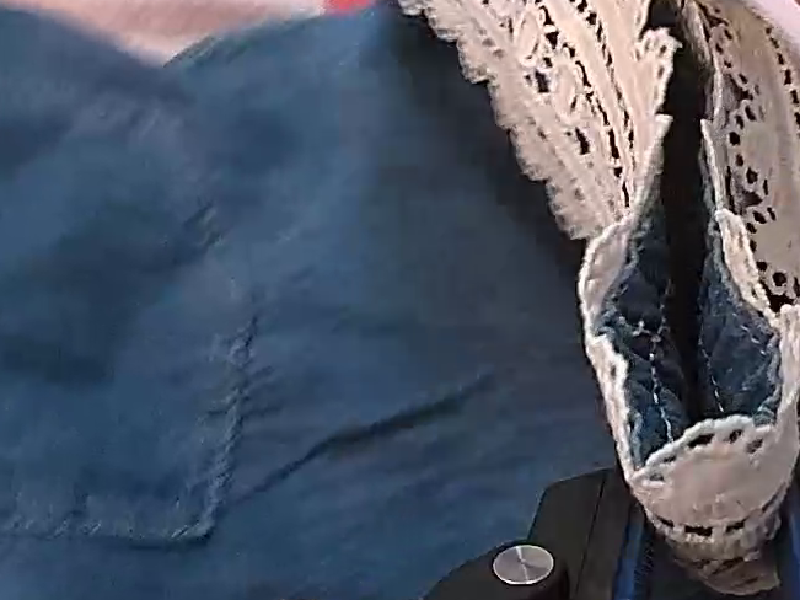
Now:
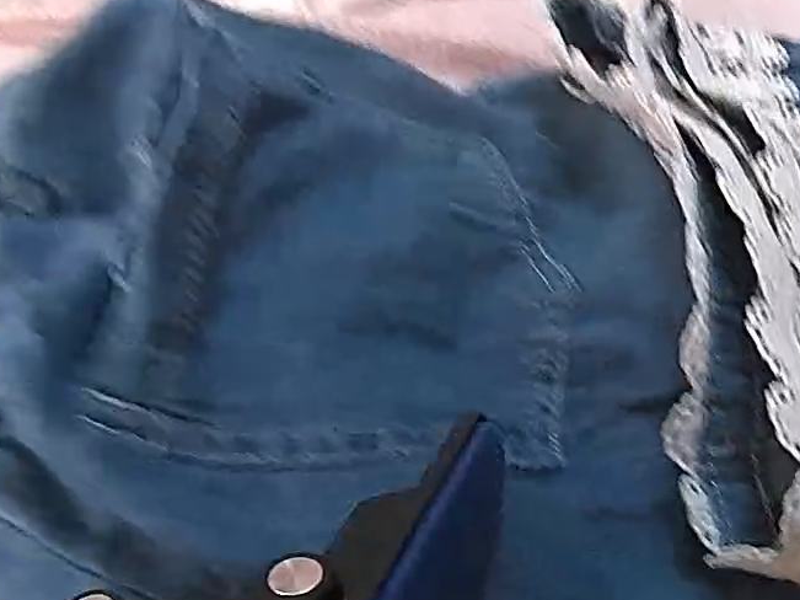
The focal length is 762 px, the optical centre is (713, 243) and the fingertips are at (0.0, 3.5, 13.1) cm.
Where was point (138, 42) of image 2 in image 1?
out of view
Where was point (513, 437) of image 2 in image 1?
[152, 497]
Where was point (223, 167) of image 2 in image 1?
out of view
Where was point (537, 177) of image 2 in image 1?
[233, 151]
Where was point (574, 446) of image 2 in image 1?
[245, 501]
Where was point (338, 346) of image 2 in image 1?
out of view
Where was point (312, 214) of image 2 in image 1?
out of view
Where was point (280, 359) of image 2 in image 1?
out of view
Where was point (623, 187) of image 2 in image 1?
[337, 154]
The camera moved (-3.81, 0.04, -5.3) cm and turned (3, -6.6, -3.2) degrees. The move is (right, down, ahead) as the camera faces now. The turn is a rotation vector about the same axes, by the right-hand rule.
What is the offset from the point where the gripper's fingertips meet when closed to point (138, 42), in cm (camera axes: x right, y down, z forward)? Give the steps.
Same point in image 1: out of view, so can't triangulate
Estimated depth ≈ 12.1 cm
Right of the camera ≈ -12.0 cm
Down from the camera ≈ -4.2 cm
Offset = (right, down, depth) − fingertips = (-12.0, -4.2, 12.1) − (0.0, 3.5, 13.1) = (-12.0, -7.7, -1.0) cm
Between the fingers? no
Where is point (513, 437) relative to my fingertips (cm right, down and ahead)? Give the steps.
Same point in image 1: (152, 497)
Lens distortion: too large to triangulate
Estimated depth ≈ 13.9 cm
Right of the camera ≈ -3.8 cm
Down from the camera ≈ 3.7 cm
Offset = (right, down, depth) − fingertips = (-3.8, 3.7, 13.9) − (0.0, 3.5, 13.1) = (-3.8, 0.2, 0.8) cm
Between the fingers? maybe
